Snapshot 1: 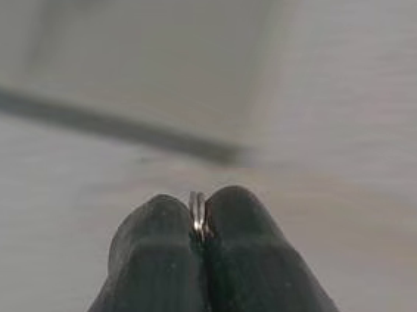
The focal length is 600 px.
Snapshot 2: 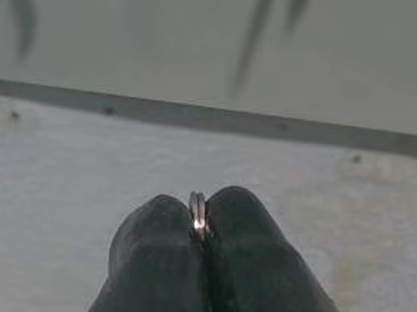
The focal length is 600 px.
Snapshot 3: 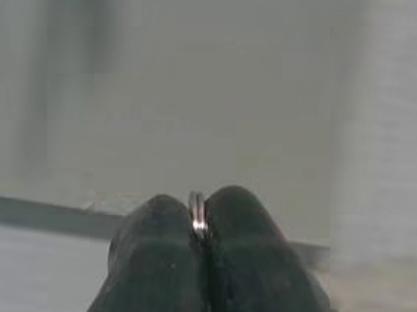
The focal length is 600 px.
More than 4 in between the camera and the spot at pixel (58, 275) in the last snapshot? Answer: Yes
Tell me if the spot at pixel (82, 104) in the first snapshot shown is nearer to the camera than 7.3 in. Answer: No
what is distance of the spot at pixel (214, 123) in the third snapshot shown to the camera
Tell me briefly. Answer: Estimated at 7.4 in.
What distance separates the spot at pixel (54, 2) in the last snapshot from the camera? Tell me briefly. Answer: Maybe 7.4 in.
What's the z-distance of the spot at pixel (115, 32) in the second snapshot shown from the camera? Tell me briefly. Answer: Maybe 9.9 in.
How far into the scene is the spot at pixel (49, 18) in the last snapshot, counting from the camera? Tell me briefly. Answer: Looks like 7.5 in.
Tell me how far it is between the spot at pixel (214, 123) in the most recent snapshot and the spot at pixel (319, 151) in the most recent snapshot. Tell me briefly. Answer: I get 1.3 in.
